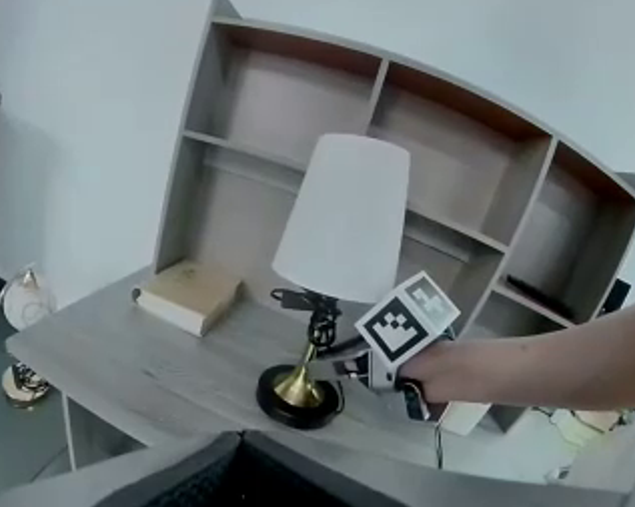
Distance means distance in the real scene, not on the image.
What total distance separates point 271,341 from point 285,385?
179mm

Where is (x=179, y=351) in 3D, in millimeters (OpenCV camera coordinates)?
(-230, 167, 457)

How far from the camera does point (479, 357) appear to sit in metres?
0.312

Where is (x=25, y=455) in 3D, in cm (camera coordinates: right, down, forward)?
(-71.2, 51.3, 42.3)

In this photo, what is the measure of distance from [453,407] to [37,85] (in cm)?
138.7

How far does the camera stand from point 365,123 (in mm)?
507

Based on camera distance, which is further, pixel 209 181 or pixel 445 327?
pixel 209 181

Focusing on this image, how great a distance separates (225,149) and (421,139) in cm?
42.0

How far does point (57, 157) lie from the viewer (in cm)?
67.0

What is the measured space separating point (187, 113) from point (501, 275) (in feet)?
2.433

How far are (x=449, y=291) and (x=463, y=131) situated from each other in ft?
1.122

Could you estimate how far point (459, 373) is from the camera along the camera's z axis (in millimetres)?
319

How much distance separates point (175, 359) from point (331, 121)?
0.559 metres

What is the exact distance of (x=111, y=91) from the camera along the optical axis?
2.054 feet

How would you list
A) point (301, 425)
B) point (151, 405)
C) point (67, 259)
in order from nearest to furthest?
point (151, 405)
point (301, 425)
point (67, 259)

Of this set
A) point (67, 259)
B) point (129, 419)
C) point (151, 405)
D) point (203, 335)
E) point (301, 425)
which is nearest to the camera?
point (129, 419)

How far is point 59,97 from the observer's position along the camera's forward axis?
62.9cm

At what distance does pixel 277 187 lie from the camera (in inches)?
26.42

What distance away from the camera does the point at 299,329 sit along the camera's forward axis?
0.692 m

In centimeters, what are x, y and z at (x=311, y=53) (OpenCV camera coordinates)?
(0.6, -38.8, 55.1)

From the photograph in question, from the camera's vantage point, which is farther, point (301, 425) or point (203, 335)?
point (203, 335)

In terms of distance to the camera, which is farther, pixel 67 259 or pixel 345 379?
pixel 67 259

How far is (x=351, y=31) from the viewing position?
0.585 metres
